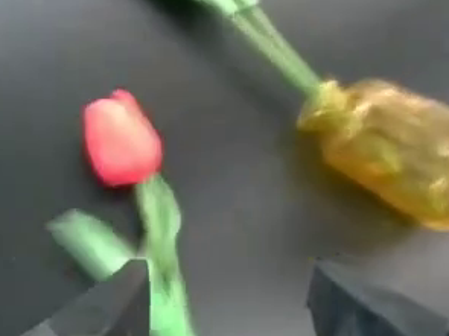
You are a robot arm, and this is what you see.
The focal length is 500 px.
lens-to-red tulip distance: 245 mm.
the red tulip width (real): 35 mm.
